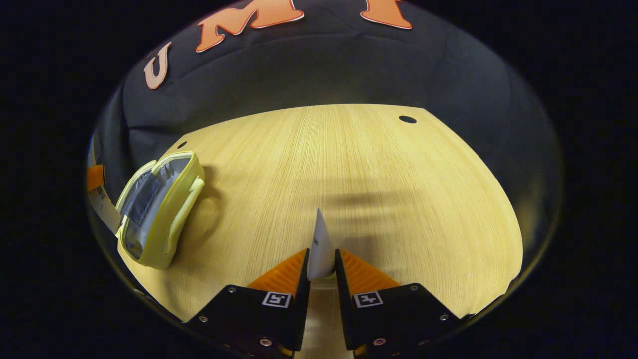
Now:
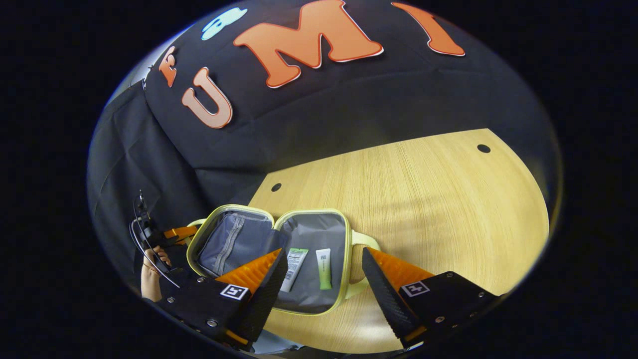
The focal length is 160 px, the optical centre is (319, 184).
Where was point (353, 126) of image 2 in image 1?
[256, 86]
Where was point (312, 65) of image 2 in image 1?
[234, 33]
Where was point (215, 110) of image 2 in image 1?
[157, 74]
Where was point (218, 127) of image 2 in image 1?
[154, 88]
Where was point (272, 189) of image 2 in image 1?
[178, 147]
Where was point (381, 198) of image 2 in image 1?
[251, 153]
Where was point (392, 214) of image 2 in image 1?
[251, 169]
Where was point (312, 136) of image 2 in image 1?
[219, 96]
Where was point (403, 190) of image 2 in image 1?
[277, 147]
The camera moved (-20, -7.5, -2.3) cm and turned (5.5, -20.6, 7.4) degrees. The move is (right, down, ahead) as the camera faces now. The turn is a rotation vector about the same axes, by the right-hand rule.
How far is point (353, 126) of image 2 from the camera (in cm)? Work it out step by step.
Same point in image 1: (256, 86)
Lens distortion: too large to triangulate
Estimated depth ≈ 50.7 cm
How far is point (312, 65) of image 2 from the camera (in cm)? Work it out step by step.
Same point in image 1: (234, 33)
Lens distortion: too large to triangulate
Estimated depth ≈ 33.2 cm
